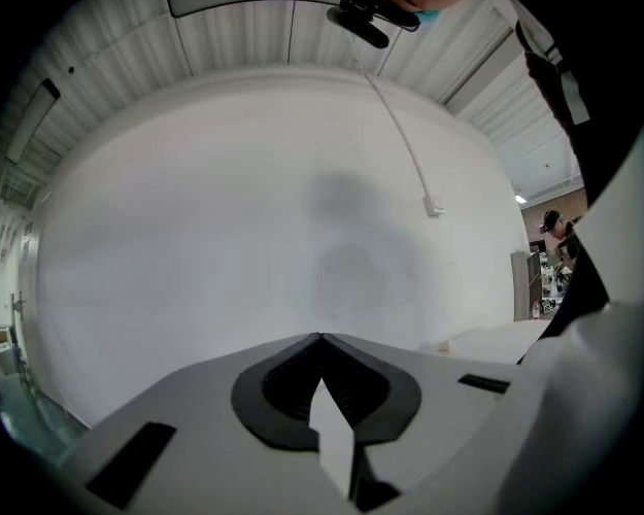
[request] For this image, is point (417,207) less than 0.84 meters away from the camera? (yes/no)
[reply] yes
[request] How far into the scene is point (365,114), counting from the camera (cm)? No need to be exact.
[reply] 62 centimeters.
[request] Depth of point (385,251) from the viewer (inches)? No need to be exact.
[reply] Its depth is about 21 inches.
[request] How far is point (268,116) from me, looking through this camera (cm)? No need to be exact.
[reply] I'd say 52 centimeters.
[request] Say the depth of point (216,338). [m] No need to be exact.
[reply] It's 0.39 meters away.
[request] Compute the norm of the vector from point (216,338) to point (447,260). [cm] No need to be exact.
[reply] About 93 centimeters.
